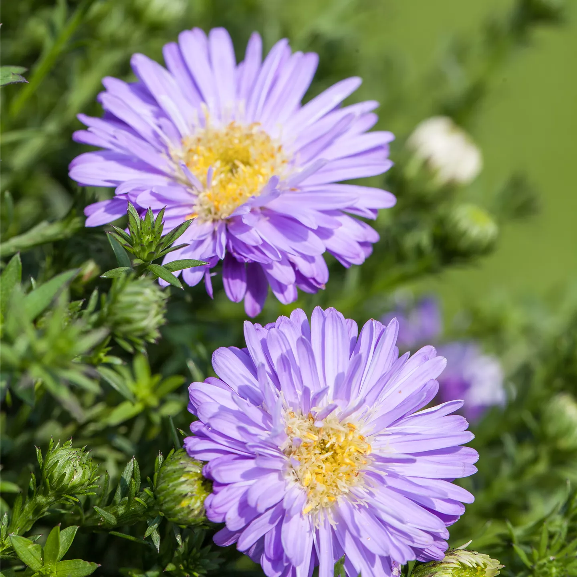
What's the actual width across the yellow disc floret @ <230, 166>? Tell me briefly. The true width of the yellow disc floret @ <230, 166> is 0.014 metres.
Give your best guess for how wide the purple aster flower @ <241, 162> is. Tell me briefly. Measured across, the purple aster flower @ <241, 162> comes to 0.037 metres.
Tell me how far into the scene the purple aster flower @ <241, 162> sits, measured from the camera. Tell me briefly. The purple aster flower @ <241, 162> is at a depth of 0.122 metres.
